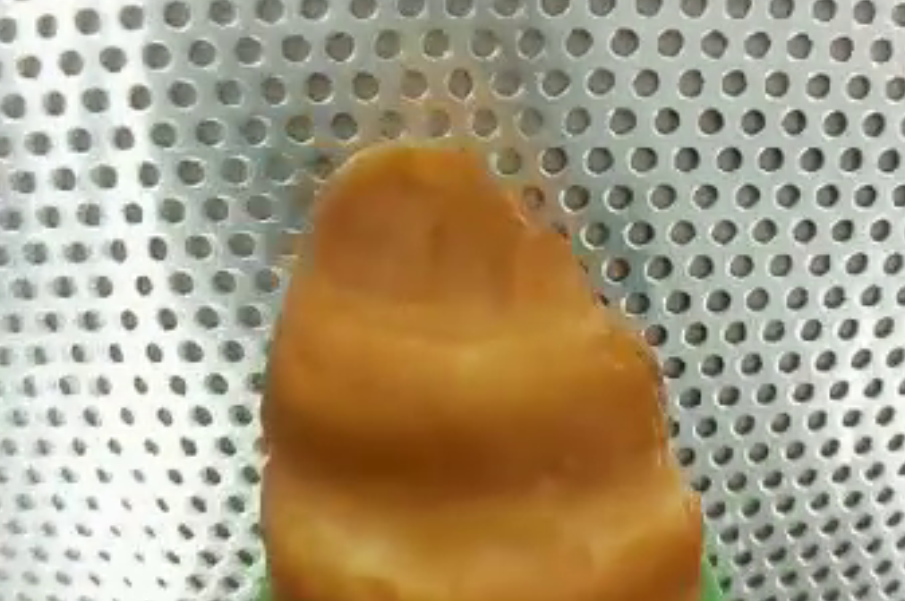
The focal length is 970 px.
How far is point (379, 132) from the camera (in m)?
0.17
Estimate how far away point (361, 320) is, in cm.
10.4
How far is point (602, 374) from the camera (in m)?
0.10
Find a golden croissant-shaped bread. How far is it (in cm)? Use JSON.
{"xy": [482, 524], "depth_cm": 9.9}
